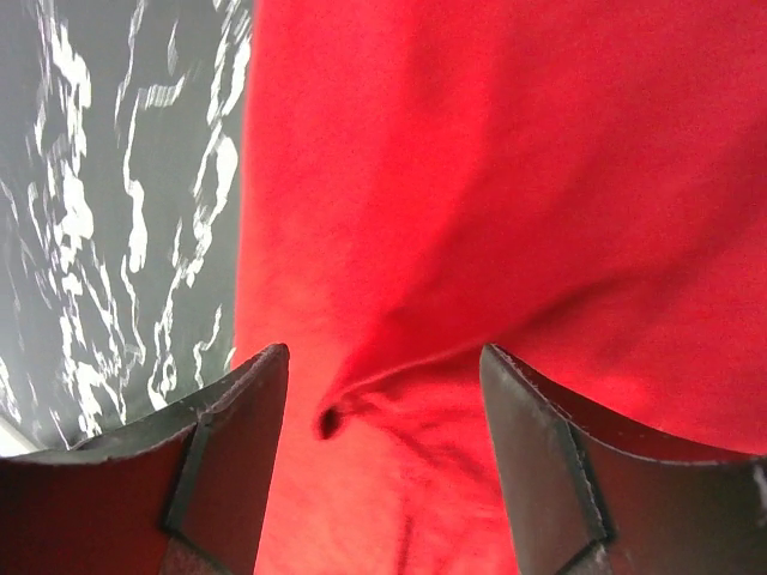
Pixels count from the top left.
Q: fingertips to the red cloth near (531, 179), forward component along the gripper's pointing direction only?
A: ~4.4 centimetres
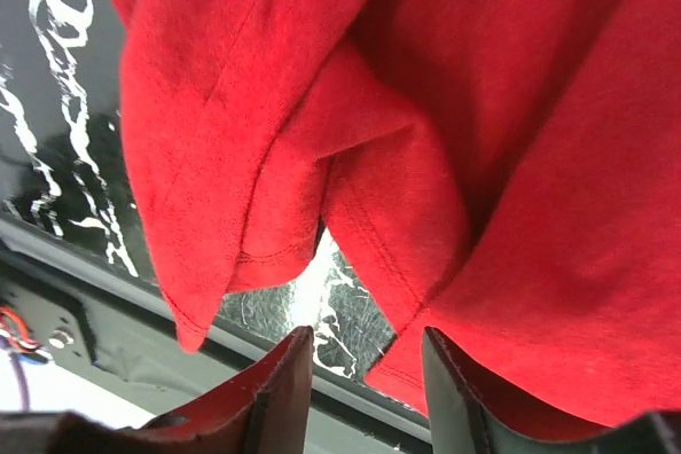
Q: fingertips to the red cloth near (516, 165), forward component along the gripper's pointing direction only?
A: ~2.5 centimetres
